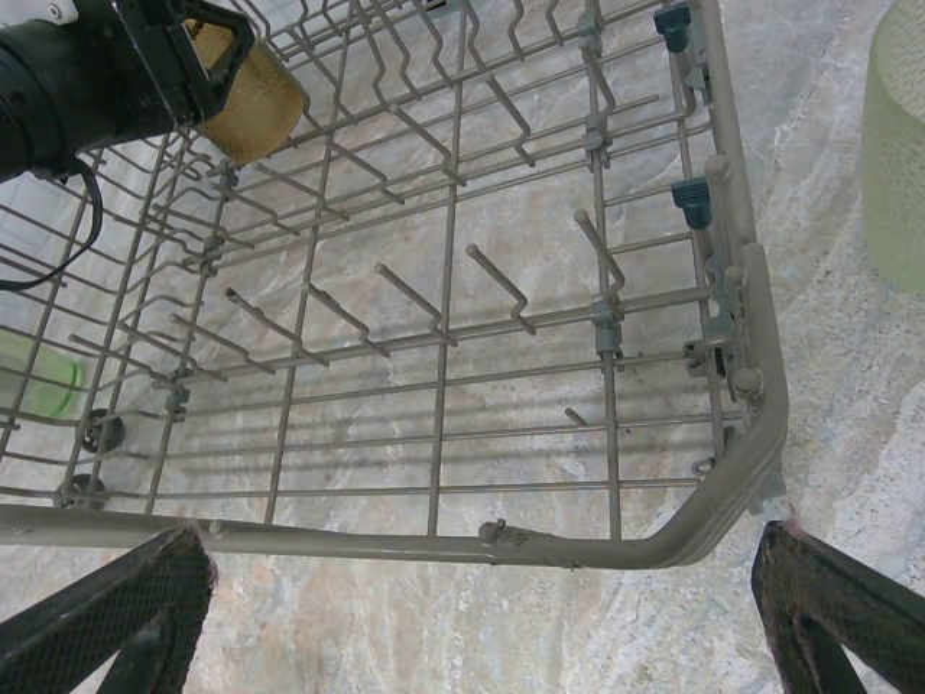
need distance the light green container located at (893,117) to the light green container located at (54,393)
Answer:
Just about 60.6cm.
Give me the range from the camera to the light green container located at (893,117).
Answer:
That's 16.7cm.
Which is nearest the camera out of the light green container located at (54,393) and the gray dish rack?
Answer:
That's the gray dish rack.
